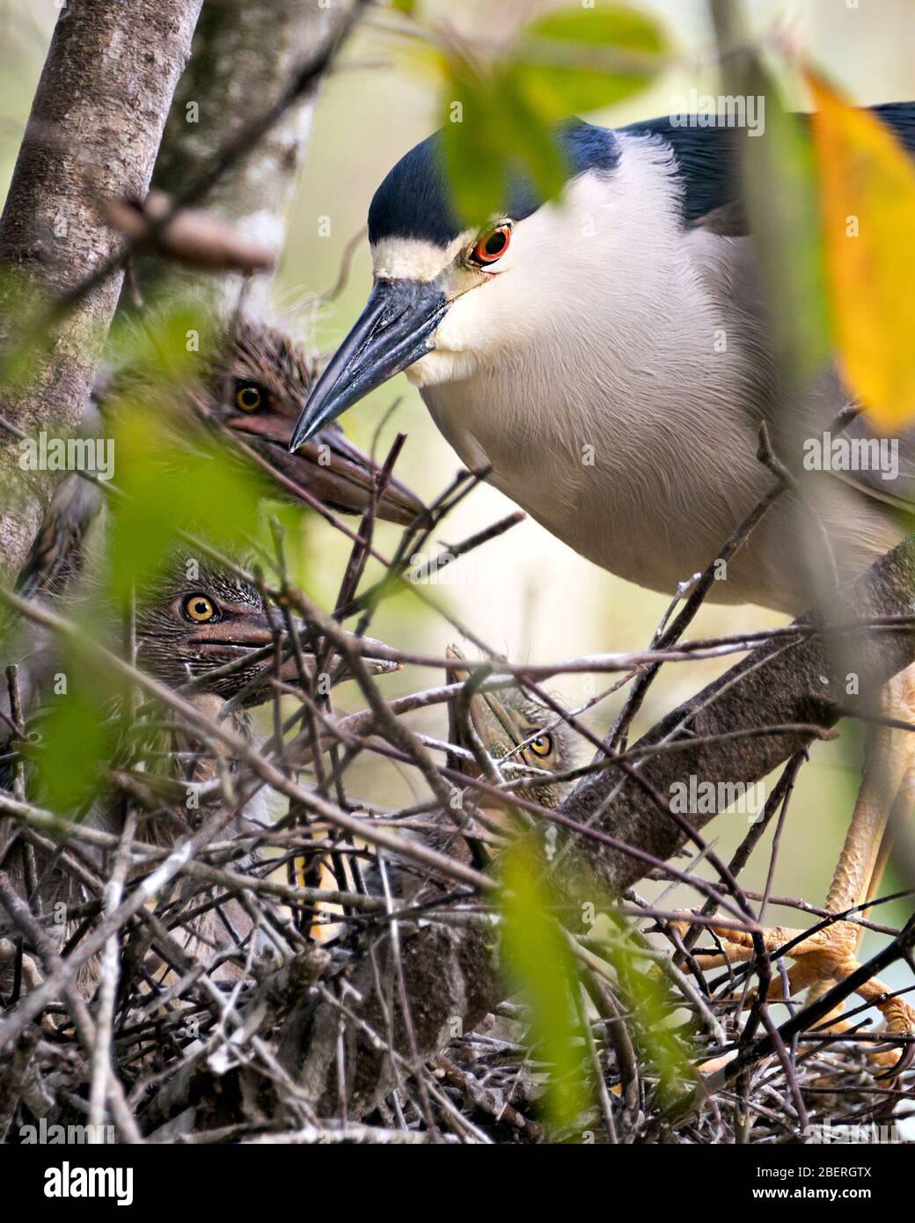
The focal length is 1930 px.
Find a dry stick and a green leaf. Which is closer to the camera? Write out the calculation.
Dry stick: pixel (109, 984), depth ≈ 68.7 cm
Green leaf: pixel (788, 232), depth ≈ 57.0 cm
Compare the depths: 57.0 < 68.7
Answer: green leaf
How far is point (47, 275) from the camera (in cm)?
90.1
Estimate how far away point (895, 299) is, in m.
0.56
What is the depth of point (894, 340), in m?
0.55
